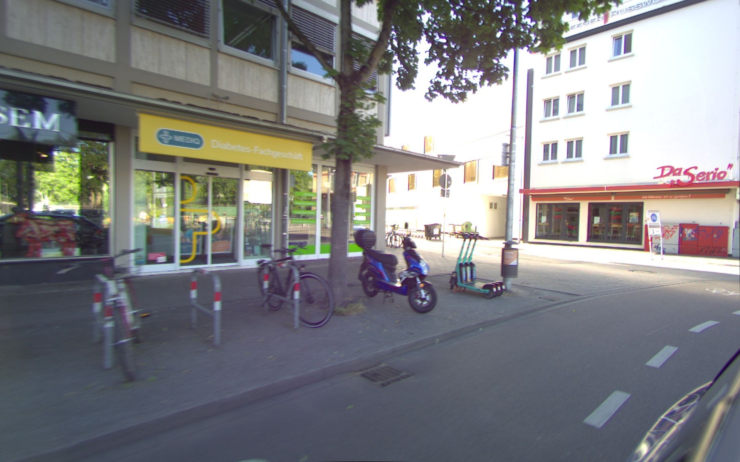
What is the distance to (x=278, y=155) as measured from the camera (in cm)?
830

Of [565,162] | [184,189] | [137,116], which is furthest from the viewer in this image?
[565,162]

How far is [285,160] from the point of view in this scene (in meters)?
8.41

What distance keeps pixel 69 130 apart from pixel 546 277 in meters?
10.3

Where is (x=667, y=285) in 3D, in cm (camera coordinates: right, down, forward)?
(701, 131, 887)

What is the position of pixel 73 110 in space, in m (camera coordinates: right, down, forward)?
(-4.56, -1.74, 5.98)

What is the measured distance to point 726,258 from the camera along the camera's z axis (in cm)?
1652

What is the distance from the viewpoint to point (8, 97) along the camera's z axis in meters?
5.46

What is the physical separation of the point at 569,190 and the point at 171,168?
2356 centimetres

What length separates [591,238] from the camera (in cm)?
2363

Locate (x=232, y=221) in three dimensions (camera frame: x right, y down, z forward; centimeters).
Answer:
(-339, -14, 976)

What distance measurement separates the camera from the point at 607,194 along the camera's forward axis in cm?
2259

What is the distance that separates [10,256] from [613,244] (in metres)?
26.5

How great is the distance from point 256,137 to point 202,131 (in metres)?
1.09

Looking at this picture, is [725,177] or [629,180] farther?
[629,180]

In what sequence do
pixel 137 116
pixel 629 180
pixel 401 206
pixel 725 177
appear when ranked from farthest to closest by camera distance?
pixel 401 206, pixel 629 180, pixel 725 177, pixel 137 116

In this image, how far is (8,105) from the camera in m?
5.43

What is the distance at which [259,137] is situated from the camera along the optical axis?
7.99 m

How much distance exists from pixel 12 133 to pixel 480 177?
29930mm

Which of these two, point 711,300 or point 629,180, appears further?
point 629,180

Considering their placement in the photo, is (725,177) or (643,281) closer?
(643,281)

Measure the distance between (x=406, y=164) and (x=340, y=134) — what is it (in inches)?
293

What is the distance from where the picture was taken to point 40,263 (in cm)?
698
